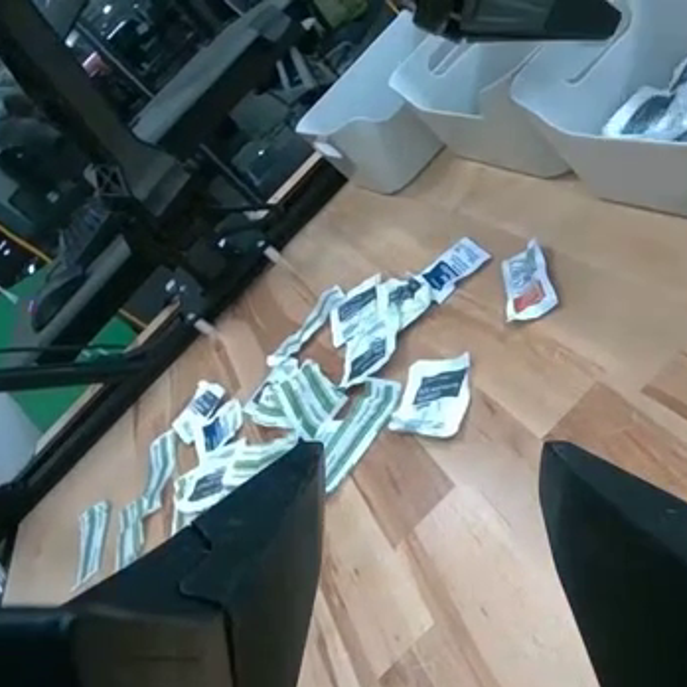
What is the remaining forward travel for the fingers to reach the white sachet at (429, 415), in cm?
22.6cm

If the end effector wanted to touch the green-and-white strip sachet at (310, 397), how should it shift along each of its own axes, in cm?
left: 5.9cm, then down: 12.9cm, then forward: 31.4cm

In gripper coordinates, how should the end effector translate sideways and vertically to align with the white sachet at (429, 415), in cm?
right: 1.7cm, then down: 10.0cm

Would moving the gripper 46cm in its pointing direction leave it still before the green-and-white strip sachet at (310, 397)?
no

